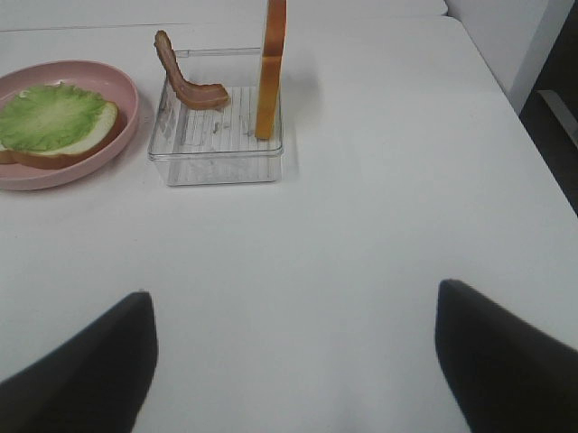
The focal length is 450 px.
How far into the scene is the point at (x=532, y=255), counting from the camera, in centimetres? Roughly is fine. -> 41 cm
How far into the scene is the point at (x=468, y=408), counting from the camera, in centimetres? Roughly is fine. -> 10 cm
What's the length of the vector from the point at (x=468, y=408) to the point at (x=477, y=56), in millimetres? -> 610 mm
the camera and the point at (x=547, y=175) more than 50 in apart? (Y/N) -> N
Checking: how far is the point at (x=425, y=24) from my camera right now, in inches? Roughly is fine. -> 27 in
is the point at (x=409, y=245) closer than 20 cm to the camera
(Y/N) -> N
